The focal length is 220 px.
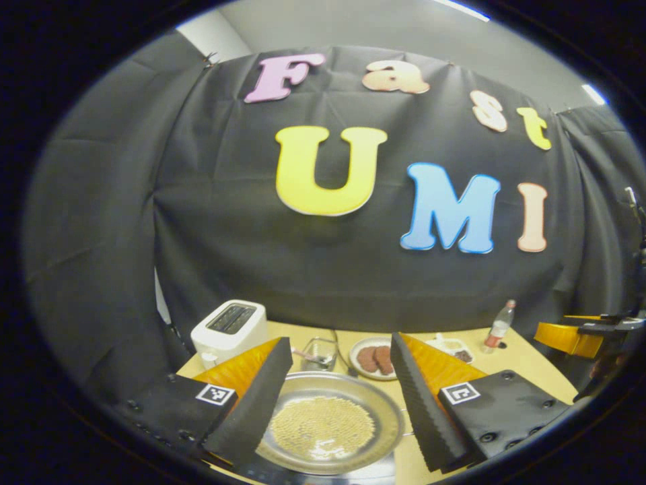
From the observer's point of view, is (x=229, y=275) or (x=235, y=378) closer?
(x=235, y=378)

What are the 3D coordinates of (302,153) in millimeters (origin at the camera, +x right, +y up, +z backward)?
(-72, 336, -657)

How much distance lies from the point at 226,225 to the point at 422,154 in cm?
73.8

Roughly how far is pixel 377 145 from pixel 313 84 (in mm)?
397

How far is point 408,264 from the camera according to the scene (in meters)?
0.67

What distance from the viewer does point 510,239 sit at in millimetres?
600

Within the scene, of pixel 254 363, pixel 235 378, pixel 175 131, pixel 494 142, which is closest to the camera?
pixel 235 378

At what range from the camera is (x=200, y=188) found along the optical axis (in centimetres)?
70.0

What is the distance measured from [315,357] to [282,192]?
58.2cm

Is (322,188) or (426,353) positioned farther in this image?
(322,188)

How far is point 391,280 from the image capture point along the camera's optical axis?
68.3cm

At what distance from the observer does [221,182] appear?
692mm

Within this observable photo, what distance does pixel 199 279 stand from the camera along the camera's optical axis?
0.77 meters

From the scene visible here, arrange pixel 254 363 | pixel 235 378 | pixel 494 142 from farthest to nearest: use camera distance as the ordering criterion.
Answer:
1. pixel 494 142
2. pixel 254 363
3. pixel 235 378

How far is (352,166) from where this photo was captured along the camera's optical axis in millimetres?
648

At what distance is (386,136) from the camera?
0.62m

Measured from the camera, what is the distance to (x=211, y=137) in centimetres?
67.7

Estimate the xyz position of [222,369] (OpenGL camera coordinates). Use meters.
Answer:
(-0.059, -0.081, -0.093)

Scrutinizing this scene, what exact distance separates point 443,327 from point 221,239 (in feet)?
3.03

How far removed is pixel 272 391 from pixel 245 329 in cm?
42.6

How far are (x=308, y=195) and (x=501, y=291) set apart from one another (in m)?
0.87

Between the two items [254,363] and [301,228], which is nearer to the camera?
[254,363]

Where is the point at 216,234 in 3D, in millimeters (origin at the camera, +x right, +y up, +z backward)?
(-391, 33, -719)
